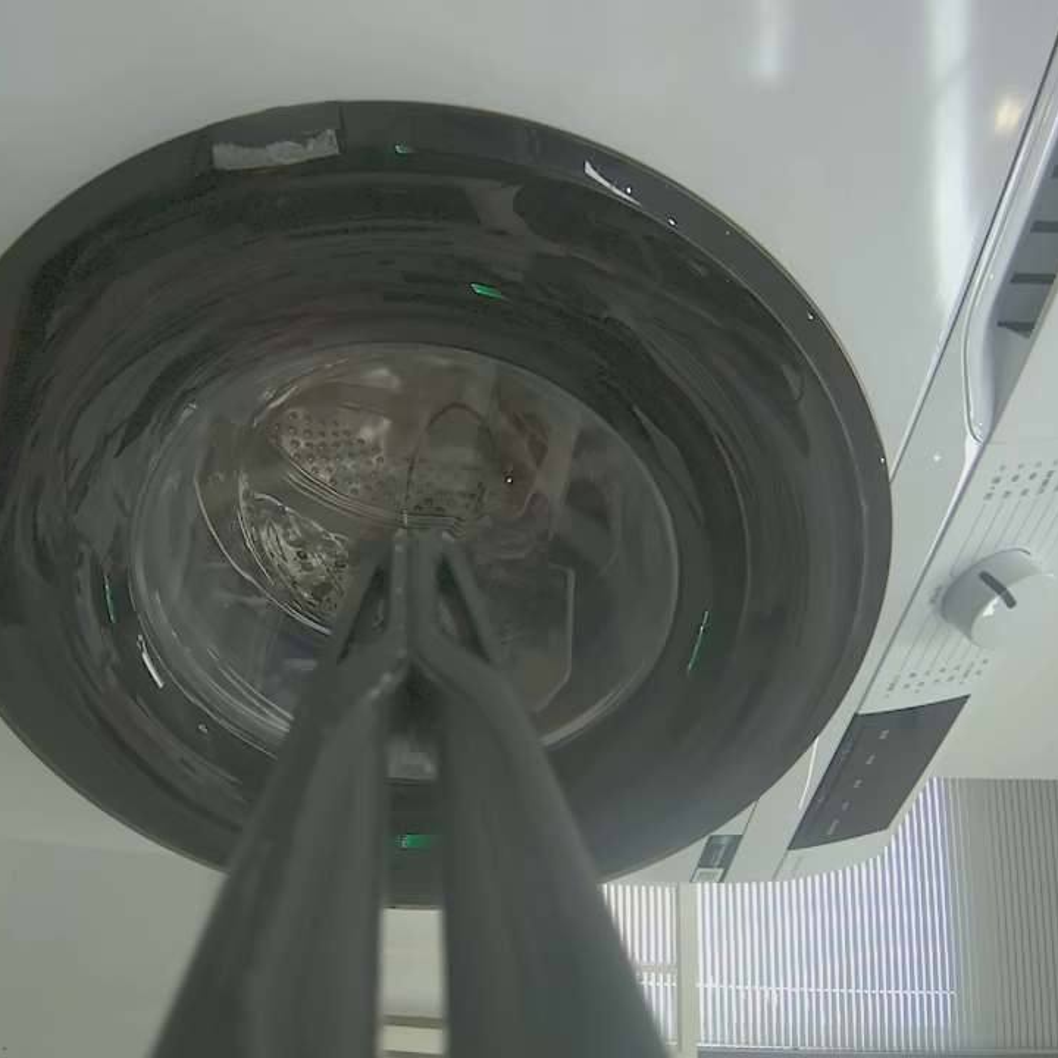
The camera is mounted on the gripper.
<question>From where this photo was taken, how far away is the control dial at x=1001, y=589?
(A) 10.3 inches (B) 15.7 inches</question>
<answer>(B)</answer>
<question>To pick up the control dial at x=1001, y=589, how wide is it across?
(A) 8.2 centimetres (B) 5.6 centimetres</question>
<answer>(B)</answer>
